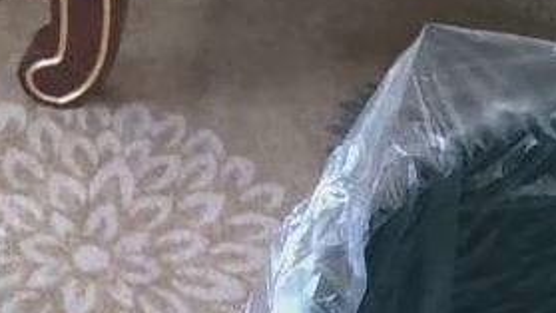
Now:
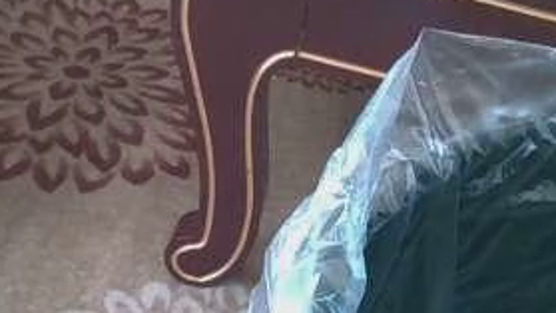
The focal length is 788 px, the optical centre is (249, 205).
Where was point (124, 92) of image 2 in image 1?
out of view
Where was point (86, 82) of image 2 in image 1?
out of view
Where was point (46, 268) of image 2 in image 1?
out of view
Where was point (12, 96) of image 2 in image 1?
out of view
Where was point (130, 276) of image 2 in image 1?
out of view
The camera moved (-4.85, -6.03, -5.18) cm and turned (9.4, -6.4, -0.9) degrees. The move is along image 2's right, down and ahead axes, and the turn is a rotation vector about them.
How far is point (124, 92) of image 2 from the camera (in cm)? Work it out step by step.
In image 1: out of view, so can't triangulate
Depth ≈ 118.9 cm
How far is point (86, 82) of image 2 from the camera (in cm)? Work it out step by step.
In image 1: out of view, so can't triangulate
Depth ≈ 118.9 cm
